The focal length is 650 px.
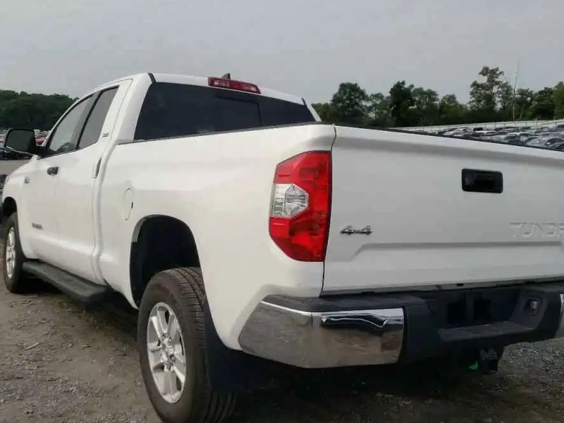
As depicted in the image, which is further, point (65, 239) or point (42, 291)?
point (42, 291)

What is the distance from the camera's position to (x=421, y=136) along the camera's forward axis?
287 centimetres

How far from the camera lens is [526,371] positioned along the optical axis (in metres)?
4.16

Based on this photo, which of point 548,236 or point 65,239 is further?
point 65,239

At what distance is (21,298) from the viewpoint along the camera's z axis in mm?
6331

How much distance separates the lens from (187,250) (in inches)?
152

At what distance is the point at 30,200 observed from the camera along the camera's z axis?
19.0ft

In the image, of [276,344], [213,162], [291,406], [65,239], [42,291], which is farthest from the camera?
[42,291]

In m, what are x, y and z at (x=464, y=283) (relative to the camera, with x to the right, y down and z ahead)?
(0.87, 0.34, 3.02)

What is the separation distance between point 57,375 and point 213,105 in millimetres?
2131

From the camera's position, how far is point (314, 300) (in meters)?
2.58

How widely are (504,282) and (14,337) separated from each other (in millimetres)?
3728

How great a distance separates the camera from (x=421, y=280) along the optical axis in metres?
2.86

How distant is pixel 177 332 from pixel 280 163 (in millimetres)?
1211

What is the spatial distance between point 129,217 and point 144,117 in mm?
952

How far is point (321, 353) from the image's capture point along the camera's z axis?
2500 millimetres

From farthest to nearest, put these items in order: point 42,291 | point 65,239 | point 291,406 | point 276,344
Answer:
point 42,291 > point 65,239 > point 291,406 > point 276,344

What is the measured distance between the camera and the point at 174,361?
3387 millimetres

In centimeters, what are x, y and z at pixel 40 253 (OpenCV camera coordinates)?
(-202, 36, 556)

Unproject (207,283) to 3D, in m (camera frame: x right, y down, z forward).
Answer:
(-0.34, 0.33, 3.00)

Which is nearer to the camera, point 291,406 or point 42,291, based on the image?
point 291,406

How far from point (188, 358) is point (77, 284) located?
1853 millimetres

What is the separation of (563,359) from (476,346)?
6.30 feet
